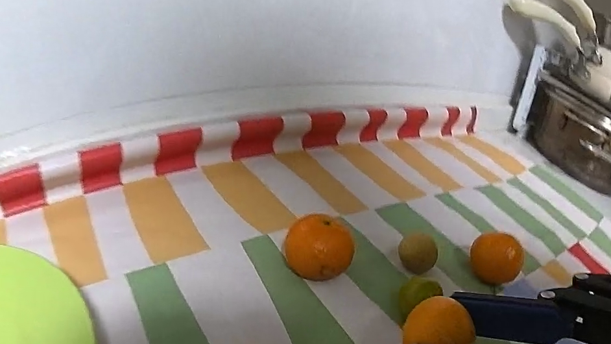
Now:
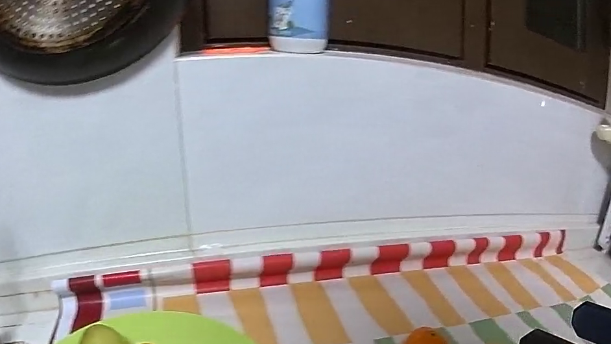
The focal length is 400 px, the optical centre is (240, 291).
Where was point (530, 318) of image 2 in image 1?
[453, 200]
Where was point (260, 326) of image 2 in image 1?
[80, 245]
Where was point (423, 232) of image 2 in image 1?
[298, 102]
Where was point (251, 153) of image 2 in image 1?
[53, 19]
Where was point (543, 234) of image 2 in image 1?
[451, 110]
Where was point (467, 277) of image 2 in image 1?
[363, 156]
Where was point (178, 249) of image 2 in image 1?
out of view
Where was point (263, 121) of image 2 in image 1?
out of view
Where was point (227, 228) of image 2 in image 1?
[33, 125]
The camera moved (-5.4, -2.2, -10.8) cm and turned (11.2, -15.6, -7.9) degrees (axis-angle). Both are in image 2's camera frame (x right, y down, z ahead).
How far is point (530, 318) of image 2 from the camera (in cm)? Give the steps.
Same point in image 1: (453, 200)
Lens distortion: too large to triangulate
Depth by eye: about 37.6 cm
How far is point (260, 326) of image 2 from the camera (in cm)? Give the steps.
Same point in image 1: (80, 245)
Lens distortion: too large to triangulate
Depth by eye: about 38.9 cm
